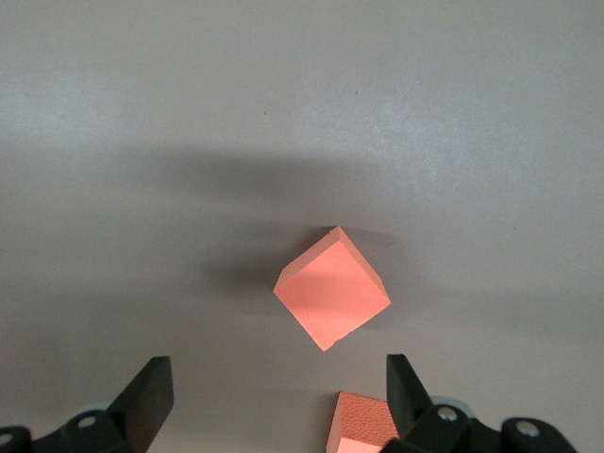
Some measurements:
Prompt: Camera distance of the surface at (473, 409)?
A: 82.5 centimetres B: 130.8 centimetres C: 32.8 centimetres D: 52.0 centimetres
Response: C: 32.8 centimetres

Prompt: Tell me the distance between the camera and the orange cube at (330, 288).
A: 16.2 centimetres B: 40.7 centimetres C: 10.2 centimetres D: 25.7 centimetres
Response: D: 25.7 centimetres

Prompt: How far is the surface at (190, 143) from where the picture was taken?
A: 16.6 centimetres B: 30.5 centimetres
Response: B: 30.5 centimetres

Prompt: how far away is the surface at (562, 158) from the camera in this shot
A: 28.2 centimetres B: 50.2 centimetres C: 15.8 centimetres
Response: A: 28.2 centimetres

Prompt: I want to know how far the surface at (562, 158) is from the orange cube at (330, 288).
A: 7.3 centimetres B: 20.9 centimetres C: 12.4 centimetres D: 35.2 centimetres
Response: B: 20.9 centimetres

